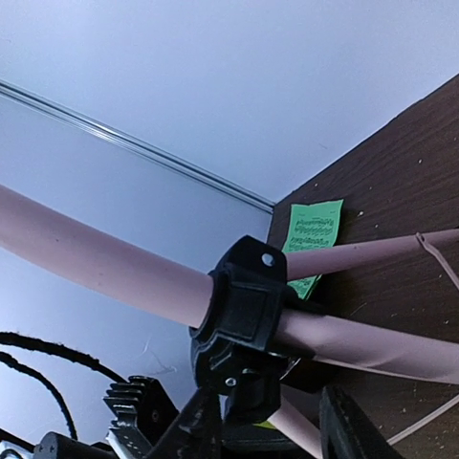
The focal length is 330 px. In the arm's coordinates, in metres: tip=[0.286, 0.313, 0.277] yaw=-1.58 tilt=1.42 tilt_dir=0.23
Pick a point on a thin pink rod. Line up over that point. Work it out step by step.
Thin pink rod: pixel (99, 262)
Where the gripper would land: (269, 401)
Error right in the image ≈ 0.008 m, after correcting for the viewing angle (in raw pixels, the point is left of the landing spot)
Error up in the image ≈ 0.025 m
Image right, in the arm's axes = (cos(yaw), sin(yaw)) = (cos(-1.58), sin(-1.58)) = (-0.009, -1.000)
Image up, in the arm's axes = (-sin(yaw), cos(yaw)) = (1.000, -0.009)
Move = error right · image right + error up · image up = 0.008 · (-0.009, -1.000) + 0.025 · (1.000, -0.009) = (0.025, -0.008) m
New position = tip + move = (0.286, 0.313) + (0.025, -0.008) = (0.311, 0.305) m
Length of the move = √(0.025² + (-0.008)²) = 0.026 m
Lined up to begin with (within 0.02 m)? 0.026 ≥ 0.02, so no
